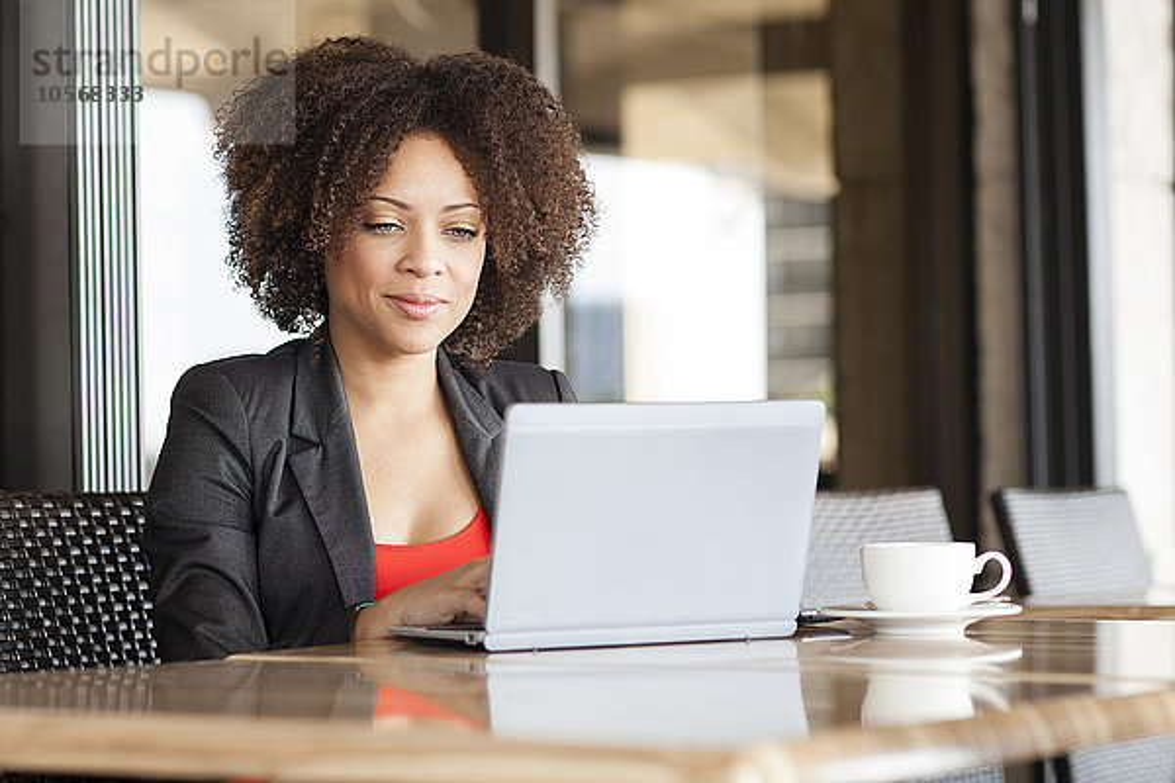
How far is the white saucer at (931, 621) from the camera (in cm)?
316.4
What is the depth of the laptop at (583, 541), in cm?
305.3
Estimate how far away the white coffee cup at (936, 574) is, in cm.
316.9
